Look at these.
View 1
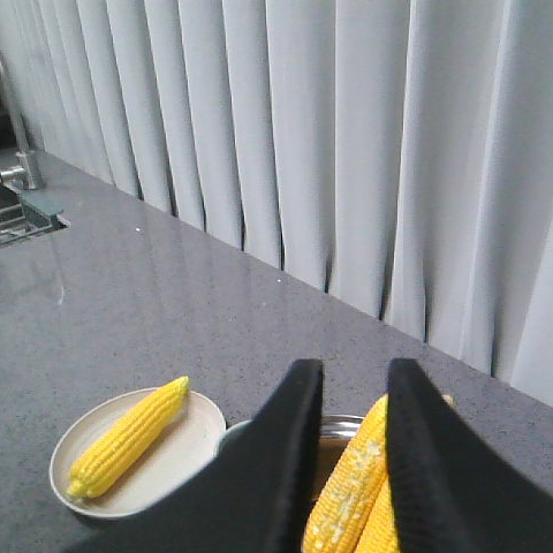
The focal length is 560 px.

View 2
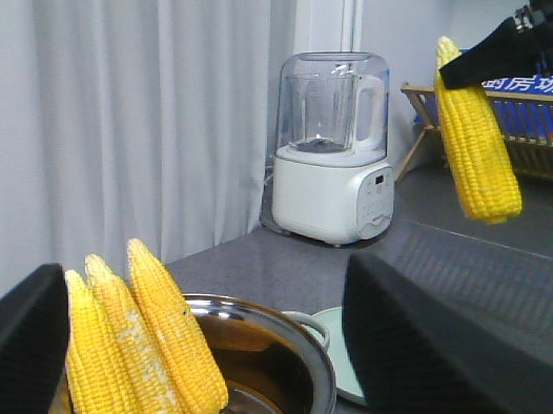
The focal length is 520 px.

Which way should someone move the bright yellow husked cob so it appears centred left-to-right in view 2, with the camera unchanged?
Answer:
right
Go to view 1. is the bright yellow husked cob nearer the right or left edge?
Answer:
right
